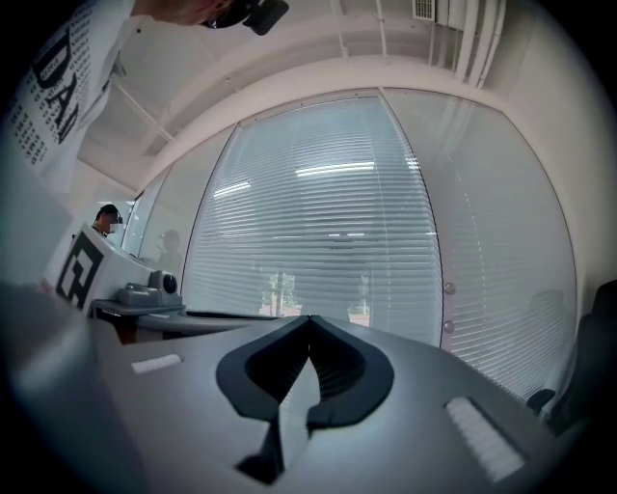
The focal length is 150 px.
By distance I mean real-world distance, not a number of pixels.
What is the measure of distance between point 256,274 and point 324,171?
1.558 feet

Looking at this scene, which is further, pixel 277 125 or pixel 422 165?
pixel 277 125

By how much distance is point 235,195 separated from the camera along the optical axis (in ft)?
2.102

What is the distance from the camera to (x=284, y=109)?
0.777m

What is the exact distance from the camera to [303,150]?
0.608 meters

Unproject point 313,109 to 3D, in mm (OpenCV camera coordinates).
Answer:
(24, -817, 697)

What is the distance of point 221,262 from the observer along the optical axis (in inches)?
21.88

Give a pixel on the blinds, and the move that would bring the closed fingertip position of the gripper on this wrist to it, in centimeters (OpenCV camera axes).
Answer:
[318, 231], offset (3.7, -9.8, 38.5)

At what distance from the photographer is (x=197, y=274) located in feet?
1.901

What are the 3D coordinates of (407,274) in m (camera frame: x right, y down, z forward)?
(0.292, 0.091, 0.384)

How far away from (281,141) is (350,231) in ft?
2.006

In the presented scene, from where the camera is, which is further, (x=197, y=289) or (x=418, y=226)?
(x=197, y=289)

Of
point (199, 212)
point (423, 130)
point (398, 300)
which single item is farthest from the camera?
point (199, 212)

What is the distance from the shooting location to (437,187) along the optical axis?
0.405 meters

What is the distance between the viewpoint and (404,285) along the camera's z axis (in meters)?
0.379

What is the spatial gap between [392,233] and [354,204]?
162 mm

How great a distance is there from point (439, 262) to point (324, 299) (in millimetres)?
373

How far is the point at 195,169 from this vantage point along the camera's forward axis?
87.0cm
